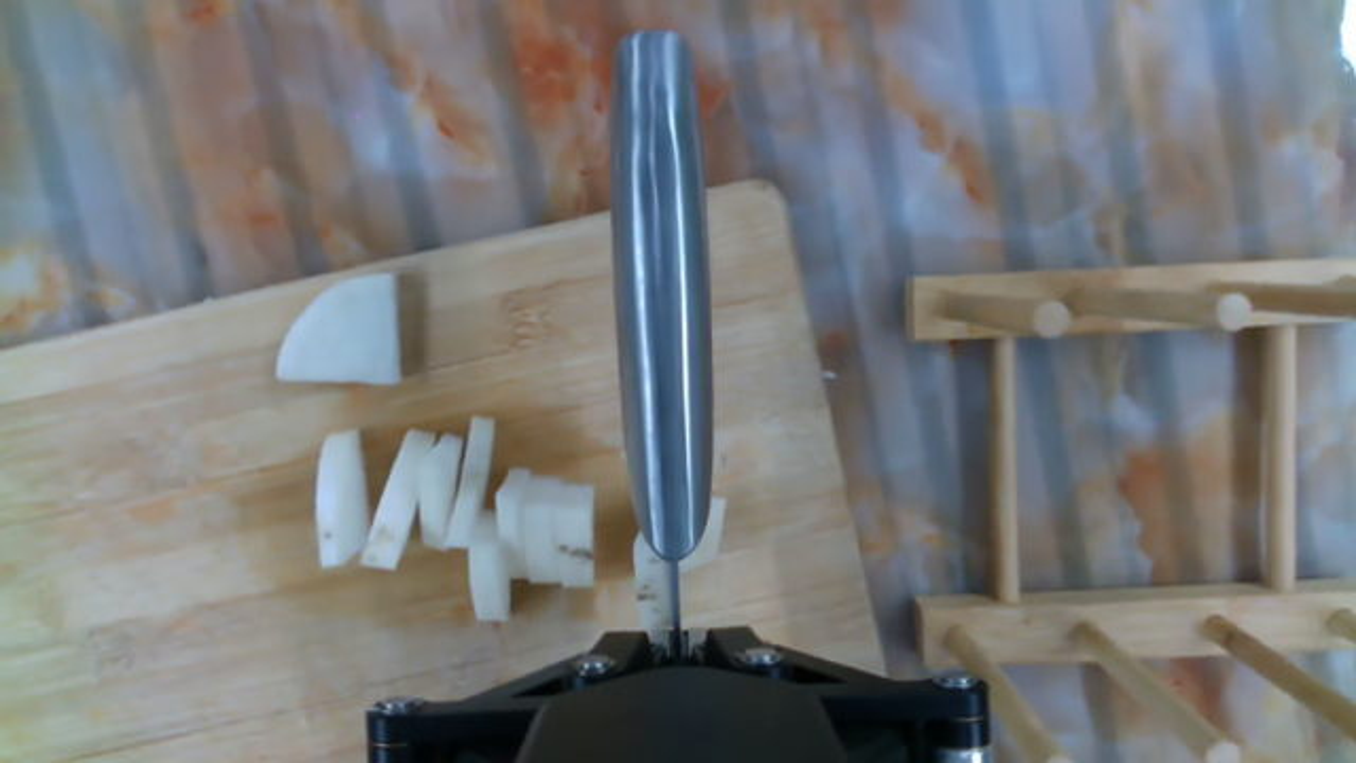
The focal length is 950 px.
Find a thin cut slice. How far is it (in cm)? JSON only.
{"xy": [342, 346], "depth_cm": 31.3}
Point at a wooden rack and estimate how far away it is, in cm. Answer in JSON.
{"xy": [1113, 628], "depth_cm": 33.1}
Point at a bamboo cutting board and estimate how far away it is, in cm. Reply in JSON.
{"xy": [195, 649], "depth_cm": 33.0}
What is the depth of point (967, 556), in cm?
34.4
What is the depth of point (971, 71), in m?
0.327
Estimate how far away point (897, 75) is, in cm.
32.7
